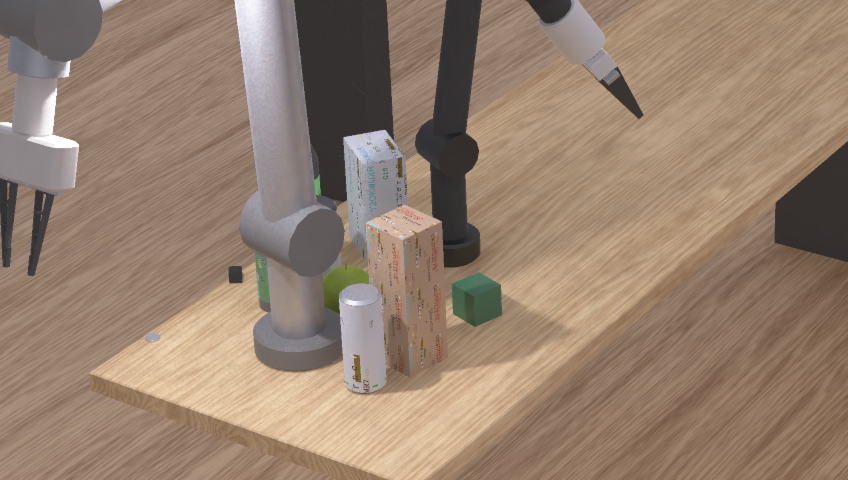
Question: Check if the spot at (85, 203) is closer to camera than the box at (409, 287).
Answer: No.

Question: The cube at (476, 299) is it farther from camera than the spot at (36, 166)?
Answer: Yes.

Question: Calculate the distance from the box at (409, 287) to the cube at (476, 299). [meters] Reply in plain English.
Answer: Somewhere around 0.17 m.

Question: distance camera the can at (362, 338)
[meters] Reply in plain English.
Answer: Roughly 3.02 m.

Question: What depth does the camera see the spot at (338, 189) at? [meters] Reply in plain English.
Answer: It's 5.10 m away.

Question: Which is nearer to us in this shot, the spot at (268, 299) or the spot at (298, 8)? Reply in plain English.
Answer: Should be the spot at (268, 299).

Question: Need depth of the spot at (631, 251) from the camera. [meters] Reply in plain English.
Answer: It's 3.37 m away.

